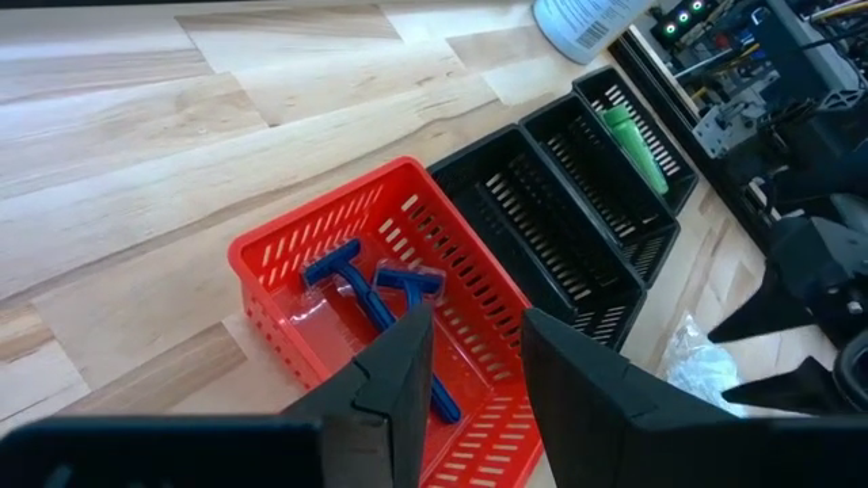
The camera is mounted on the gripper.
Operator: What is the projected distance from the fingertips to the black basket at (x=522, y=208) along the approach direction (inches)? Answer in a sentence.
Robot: The gripper's remaining advance to be level with the black basket at (x=522, y=208) is 9.0 inches.
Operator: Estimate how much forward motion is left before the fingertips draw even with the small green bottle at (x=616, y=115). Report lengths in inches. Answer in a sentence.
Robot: The small green bottle at (x=616, y=115) lies ahead of the gripper tips, along the gripper axis, by 14.3 inches.
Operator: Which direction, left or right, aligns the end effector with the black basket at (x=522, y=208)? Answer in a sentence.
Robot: To reach the black basket at (x=522, y=208), the hand has to go right.
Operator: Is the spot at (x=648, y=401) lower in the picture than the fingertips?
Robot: Yes.
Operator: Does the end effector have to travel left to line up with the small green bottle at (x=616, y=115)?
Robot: No.
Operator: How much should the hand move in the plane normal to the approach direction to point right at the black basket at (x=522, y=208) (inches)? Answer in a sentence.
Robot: The sideways and vertical offset from the gripper's axis to the black basket at (x=522, y=208) is 2.1 inches to the right and 1.2 inches down.
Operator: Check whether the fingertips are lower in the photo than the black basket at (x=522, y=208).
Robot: Yes.
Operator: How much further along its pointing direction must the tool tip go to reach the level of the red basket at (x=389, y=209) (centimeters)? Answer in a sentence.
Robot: The red basket at (x=389, y=209) lies ahead of the gripper tips, along the gripper axis, by 14.5 centimeters.
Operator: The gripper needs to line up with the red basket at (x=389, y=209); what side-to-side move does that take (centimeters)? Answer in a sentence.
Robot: The TCP must translate sideways to align with the red basket at (x=389, y=209), by 3.8 centimeters to the left.
